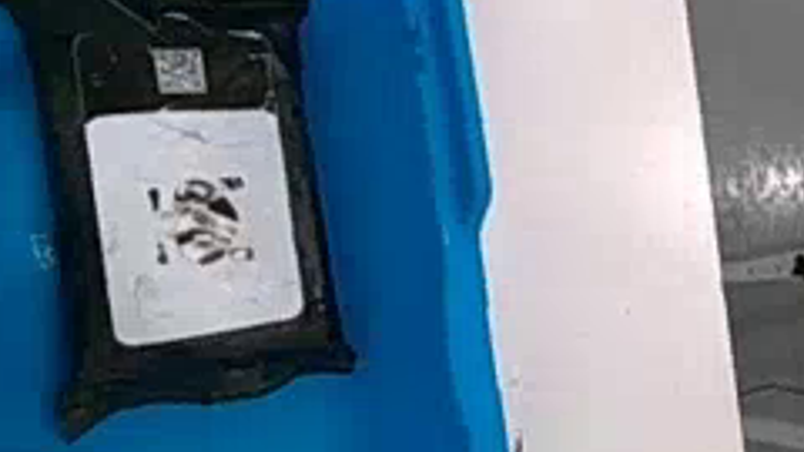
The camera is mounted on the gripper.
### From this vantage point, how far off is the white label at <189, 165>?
Maybe 24.1 centimeters.

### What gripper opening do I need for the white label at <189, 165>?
That'd be about 6.1 centimeters.

